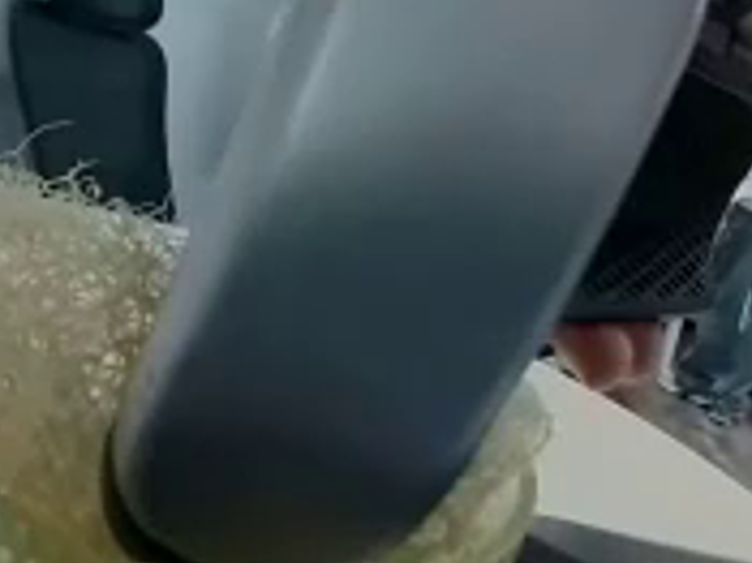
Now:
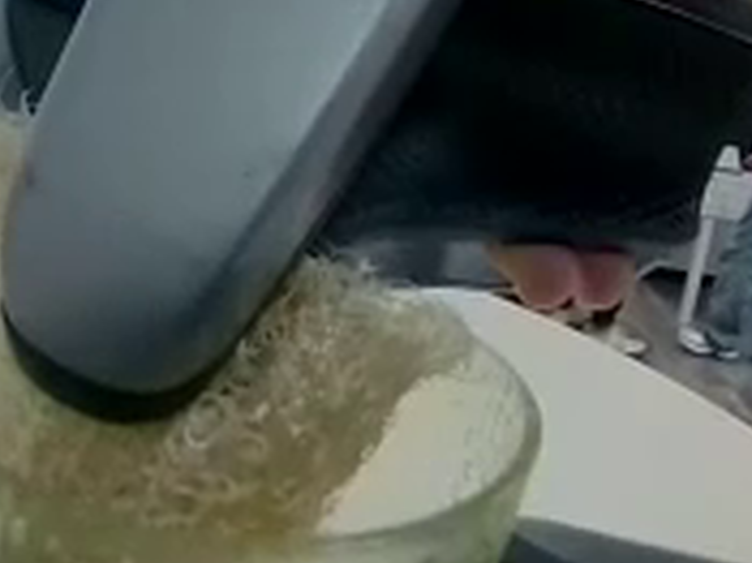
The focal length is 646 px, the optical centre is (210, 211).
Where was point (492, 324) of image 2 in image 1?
hidden
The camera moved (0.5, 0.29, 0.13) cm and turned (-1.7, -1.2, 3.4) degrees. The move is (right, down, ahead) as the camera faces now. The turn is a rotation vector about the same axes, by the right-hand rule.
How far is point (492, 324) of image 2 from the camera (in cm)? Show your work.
Match in image 1: hidden, so can't triangulate
Estimated depth ≈ 39.4 cm
